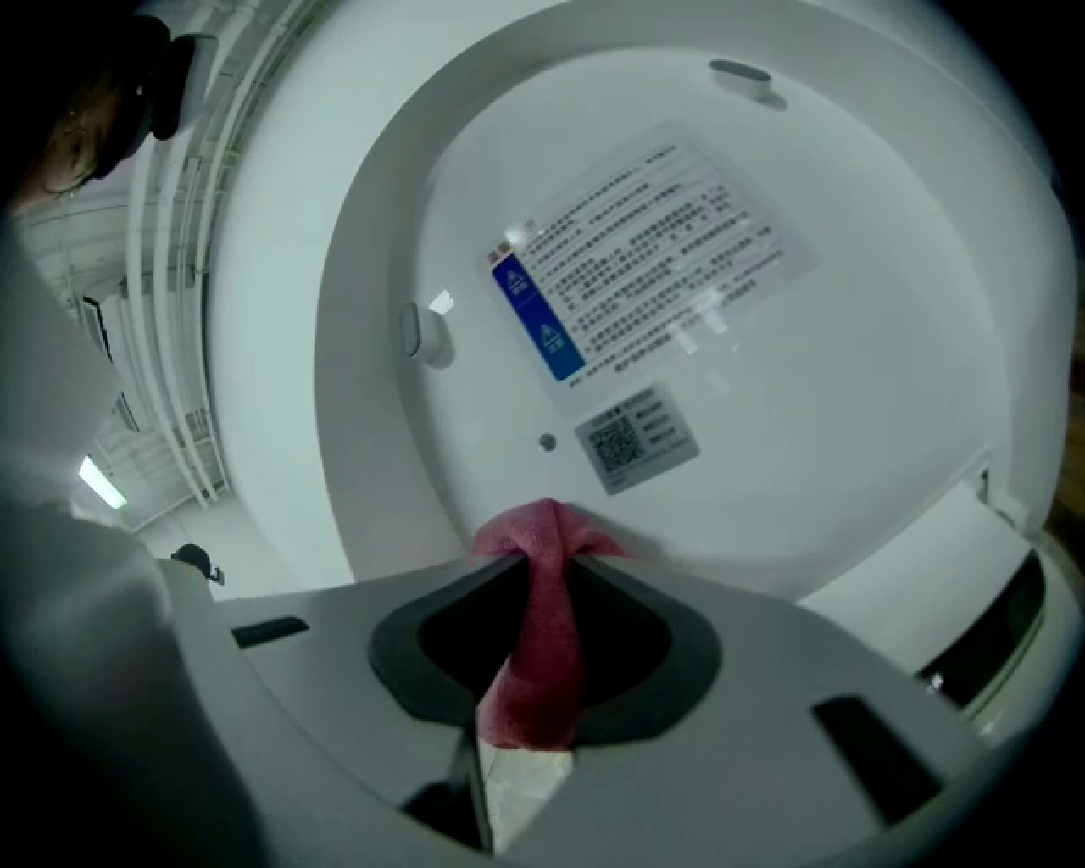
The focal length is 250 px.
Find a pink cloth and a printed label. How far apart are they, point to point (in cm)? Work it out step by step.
Pink cloth: pixel (539, 531), depth ≈ 10.6 cm
Printed label: pixel (641, 438), depth ≈ 11.8 cm
Gap in the image plane ≈ 6.3 cm
Depth gap = 11.8 - 10.6 = 1.2 cm
Distance = sqrt(gap in the image plane^2 + depth gap^2) = sqrt(6.3^2 + 1.2^2) = 6.4 cm
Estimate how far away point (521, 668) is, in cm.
8.5
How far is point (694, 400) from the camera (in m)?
0.106
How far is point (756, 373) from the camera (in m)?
0.094
